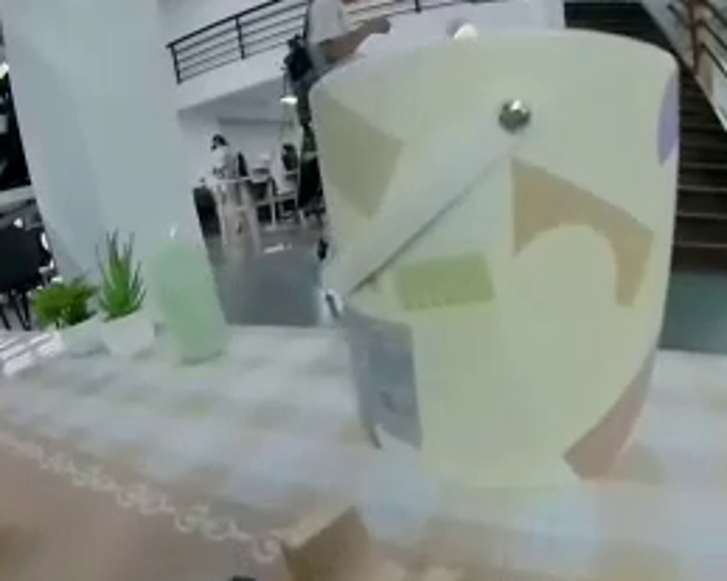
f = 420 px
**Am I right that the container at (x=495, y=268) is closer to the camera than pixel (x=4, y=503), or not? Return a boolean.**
True

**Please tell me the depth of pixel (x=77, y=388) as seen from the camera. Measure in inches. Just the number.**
14.4

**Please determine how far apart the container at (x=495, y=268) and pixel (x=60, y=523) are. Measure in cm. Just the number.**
26.1

